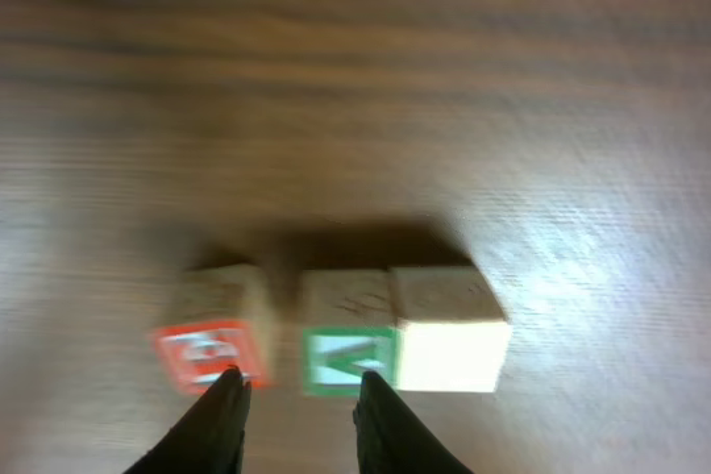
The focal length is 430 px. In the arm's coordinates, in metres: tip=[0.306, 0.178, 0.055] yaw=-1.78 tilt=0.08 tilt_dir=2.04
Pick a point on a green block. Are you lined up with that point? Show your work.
Green block: at (348, 350)
Going straight down, the gripper lands at: (311, 250)
Error right in the image ≈ 0.013 m
Error up in the image ≈ -0.019 m
Image right, in the arm's axes = (cos(yaw), sin(yaw)) = (cos(-1.78), sin(-1.78)) = (-0.208, -0.978)
Image up, in the arm's axes = (-sin(yaw), cos(yaw)) = (0.978, -0.208)
Move = error right · image right + error up · image up = 0.013 · (-0.208, -0.978) + (-0.019) · (0.978, -0.208) = (-0.021, -0.009) m
New position = tip + move = (0.306, 0.178) + (-0.021, -0.009) = (0.285, 0.169) m
Distance to move = √((-0.021)² + (-0.009)²) = 0.023 m
Lined up (within 0.02 m)? 0.023 ≥ 0.02, so no
